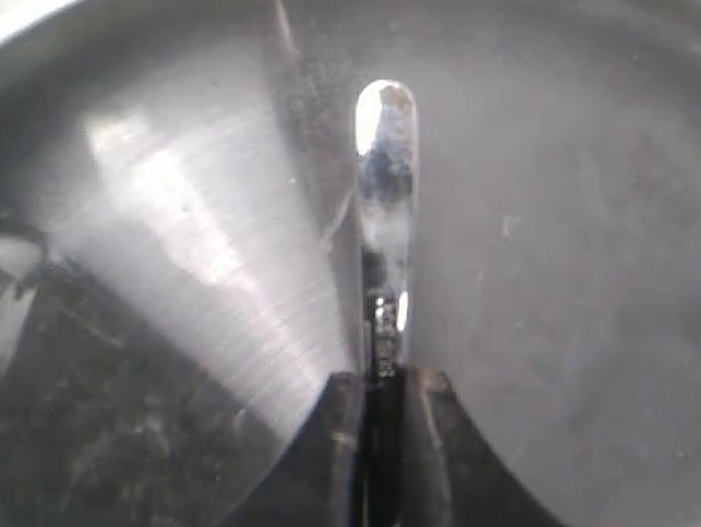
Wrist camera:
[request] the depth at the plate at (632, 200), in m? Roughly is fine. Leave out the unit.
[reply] 0.16
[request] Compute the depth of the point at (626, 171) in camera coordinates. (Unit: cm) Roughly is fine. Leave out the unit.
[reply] 16
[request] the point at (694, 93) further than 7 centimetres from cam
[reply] yep
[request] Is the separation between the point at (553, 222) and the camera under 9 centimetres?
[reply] nope
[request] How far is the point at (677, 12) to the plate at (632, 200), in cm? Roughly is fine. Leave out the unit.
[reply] 4
